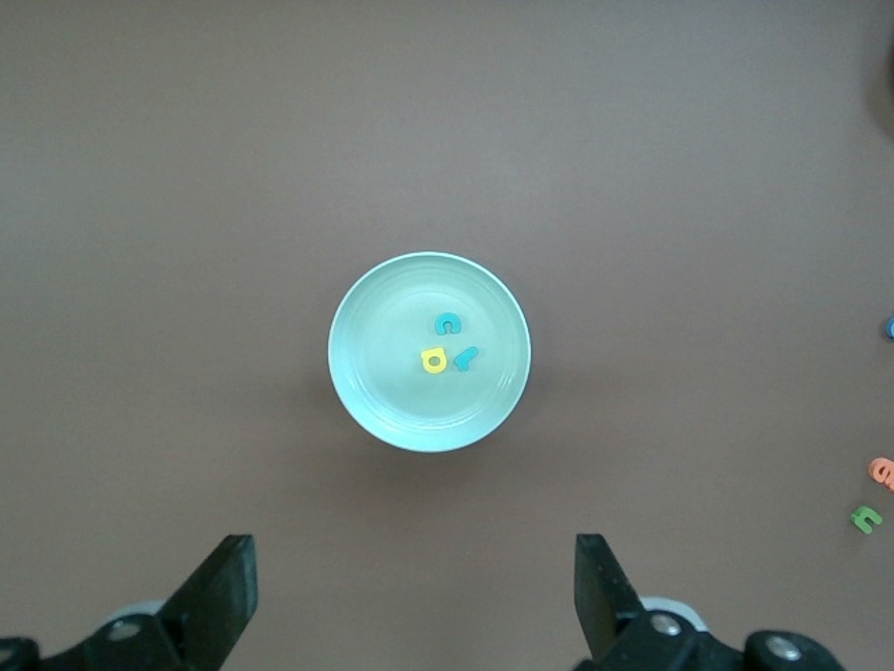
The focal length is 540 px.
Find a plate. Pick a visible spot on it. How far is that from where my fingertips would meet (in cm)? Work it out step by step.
Where the fingertips would meet: pixel (417, 546), depth ≈ 16.4 cm
Plate: pixel (433, 304), depth ≈ 54.4 cm
Forward = object depth - fingertip depth = 54.4 - 16.4 = 38.0 cm
Right of the fingertips ≈ -0.7 cm
Down from the fingertips ≈ -10.0 cm
Total distance = √(forward² + right² + down²) = √(38.0² + (-0.7)² + (-10.0)²) = 39.3 cm
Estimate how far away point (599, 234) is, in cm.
53.9
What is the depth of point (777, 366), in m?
0.556
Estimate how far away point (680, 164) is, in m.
0.529
